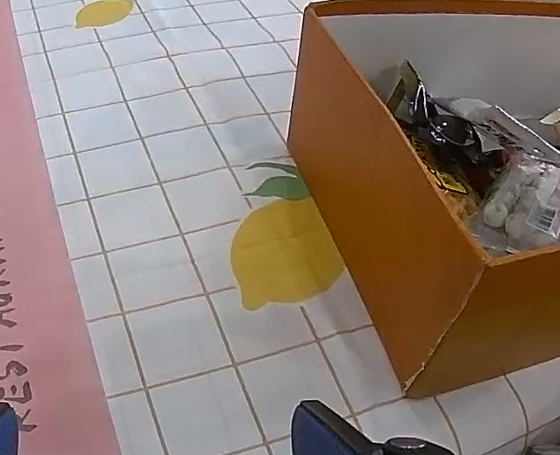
the surface at (519, 129) to the surface at (500, 302) depth separation ... 9.7 centimeters.
depth at the surface at (224, 33) ... 56.1 centimeters.
the surface at (462, 235)-to-surface at (222, 99) depth gap ... 22.6 centimeters.
sensor-to-surface at (475, 409) distance ... 33.6 centimeters.
the surface at (502, 125) range from camera ... 38.4 centimeters.
